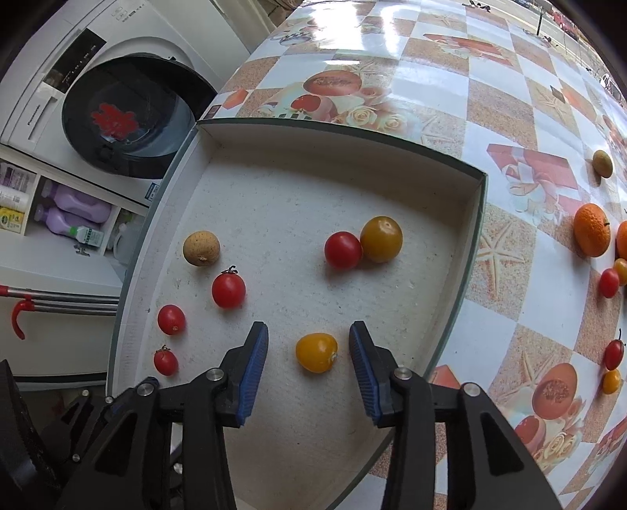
the yellow tomato near column 316, row 349 width (real)	21 millimeters
distance from camera to the brown round fruit near column 201, row 246	143 millimeters
